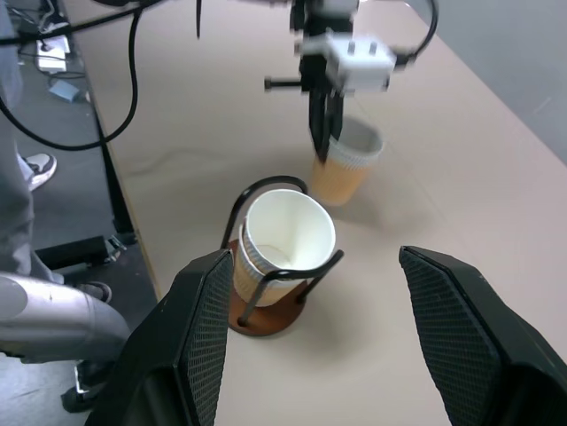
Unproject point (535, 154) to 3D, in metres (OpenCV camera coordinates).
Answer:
(0.512, -0.118, 0.691)

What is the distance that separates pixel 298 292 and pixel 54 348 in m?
0.349

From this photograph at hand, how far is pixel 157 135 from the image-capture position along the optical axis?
0.437 metres

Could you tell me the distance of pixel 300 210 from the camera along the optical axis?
0.983 feet

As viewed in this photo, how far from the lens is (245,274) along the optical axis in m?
0.303

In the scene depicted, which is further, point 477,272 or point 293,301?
point 293,301

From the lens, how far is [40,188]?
116.1 cm

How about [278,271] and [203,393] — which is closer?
[203,393]

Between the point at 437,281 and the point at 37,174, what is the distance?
4.415 feet

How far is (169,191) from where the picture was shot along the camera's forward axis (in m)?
0.402

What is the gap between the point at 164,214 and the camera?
38.5cm

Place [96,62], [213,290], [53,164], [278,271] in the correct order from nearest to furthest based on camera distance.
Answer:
1. [213,290]
2. [278,271]
3. [96,62]
4. [53,164]

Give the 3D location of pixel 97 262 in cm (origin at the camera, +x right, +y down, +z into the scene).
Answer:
(-54.0, 14.3, 103.2)

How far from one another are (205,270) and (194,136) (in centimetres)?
40.0

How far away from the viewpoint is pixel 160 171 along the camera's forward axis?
0.412m

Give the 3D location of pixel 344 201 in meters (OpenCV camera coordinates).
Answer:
(0.082, -0.015, 0.443)

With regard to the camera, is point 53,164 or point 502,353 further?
point 53,164

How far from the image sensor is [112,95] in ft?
1.473

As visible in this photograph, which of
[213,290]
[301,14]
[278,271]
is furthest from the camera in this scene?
[301,14]

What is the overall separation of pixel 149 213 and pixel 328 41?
249mm

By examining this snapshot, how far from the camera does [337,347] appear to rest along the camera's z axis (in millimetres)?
360

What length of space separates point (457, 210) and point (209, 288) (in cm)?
53.5

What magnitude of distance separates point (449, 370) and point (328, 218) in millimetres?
213
